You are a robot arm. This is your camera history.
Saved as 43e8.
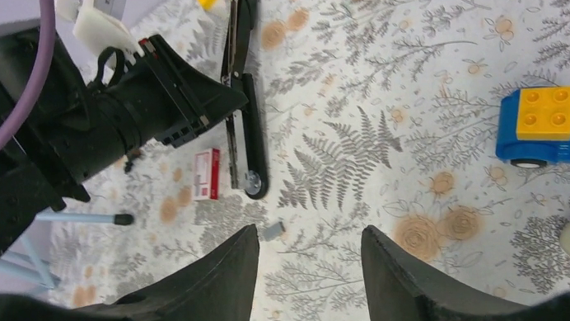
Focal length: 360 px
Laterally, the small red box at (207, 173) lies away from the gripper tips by 13.5 centimetres to the left.
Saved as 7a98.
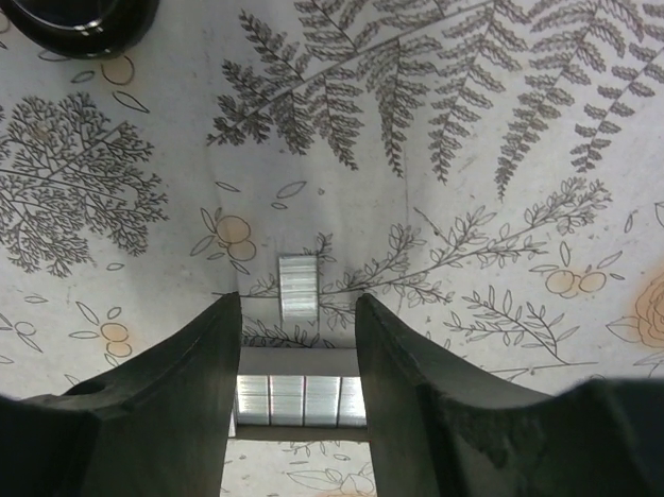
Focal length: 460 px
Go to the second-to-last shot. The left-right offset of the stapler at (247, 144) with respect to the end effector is 7.4 centimetres to the left.
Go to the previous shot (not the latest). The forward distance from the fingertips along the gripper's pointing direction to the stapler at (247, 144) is 22.9 centimetres.
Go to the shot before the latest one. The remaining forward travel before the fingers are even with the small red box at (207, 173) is 23.4 centimetres.
